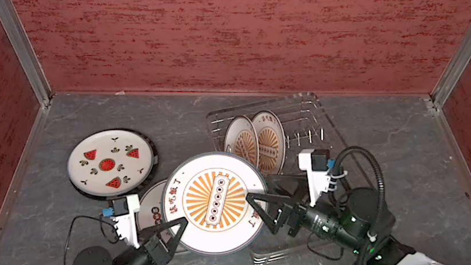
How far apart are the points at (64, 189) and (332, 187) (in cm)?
67.4
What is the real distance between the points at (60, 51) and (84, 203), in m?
0.454
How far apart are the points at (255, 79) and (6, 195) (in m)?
0.756
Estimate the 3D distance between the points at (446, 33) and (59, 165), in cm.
109.4
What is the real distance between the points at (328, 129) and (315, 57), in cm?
24.2
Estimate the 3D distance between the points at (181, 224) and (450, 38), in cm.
90.4
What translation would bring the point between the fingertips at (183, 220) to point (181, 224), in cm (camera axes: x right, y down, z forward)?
-0.3, 0.6, -1.0
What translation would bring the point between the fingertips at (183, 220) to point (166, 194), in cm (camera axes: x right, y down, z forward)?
-2.8, -5.3, -2.8
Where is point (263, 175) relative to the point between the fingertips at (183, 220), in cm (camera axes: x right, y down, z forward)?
14.8, -8.5, -1.4
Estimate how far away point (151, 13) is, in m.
1.060
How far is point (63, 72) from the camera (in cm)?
122.6
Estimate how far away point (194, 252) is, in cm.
77.4
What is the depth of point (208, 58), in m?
1.177
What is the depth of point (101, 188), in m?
0.993
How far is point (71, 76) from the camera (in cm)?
123.1
